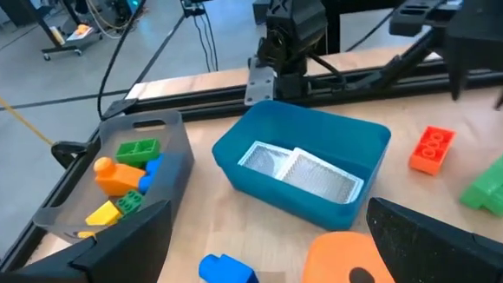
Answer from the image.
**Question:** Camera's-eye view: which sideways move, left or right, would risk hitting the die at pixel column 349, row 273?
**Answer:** right

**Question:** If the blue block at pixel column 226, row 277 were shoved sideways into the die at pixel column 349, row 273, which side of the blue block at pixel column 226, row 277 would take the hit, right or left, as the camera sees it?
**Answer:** right

